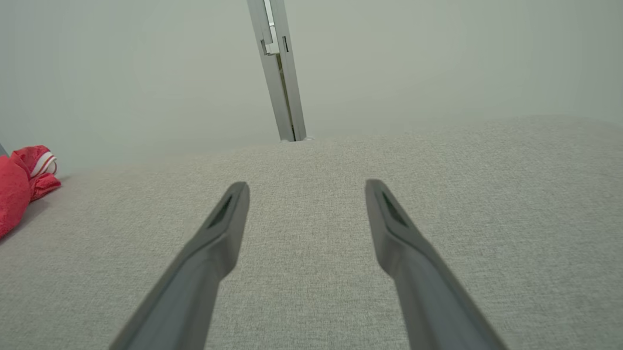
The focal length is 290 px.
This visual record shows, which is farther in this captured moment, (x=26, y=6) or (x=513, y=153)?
(x=26, y=6)

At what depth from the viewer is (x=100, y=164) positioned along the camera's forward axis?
0.90 m

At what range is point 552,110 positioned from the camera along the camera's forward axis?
2.324 feet

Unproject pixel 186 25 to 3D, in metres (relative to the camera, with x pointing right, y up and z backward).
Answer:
(-0.297, 0.357, -0.655)

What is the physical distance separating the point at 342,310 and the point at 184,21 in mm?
713

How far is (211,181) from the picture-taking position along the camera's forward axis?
38.7 cm

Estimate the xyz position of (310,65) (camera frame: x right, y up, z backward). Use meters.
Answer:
(-0.002, 0.267, -0.691)

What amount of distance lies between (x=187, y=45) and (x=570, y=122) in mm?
767

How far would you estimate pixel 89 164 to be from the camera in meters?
0.90

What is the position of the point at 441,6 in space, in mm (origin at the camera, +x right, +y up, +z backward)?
(275, 358, -608)

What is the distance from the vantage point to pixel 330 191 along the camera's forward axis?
0.33 meters

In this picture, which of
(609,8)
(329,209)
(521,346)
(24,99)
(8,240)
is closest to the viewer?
(521,346)

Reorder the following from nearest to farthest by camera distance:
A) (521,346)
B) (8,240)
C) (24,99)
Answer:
(521,346), (8,240), (24,99)

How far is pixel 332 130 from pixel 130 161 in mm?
645

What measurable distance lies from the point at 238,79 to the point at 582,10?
77.1 cm

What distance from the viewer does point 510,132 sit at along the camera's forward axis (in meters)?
0.41

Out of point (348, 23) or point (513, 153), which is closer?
point (513, 153)

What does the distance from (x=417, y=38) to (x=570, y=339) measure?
2.039 ft

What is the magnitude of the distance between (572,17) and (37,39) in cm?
128.0

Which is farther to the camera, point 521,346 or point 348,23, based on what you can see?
point 348,23

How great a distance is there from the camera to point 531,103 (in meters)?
0.70

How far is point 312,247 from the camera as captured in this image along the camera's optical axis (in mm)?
262

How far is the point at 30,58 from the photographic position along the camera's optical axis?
71.6cm
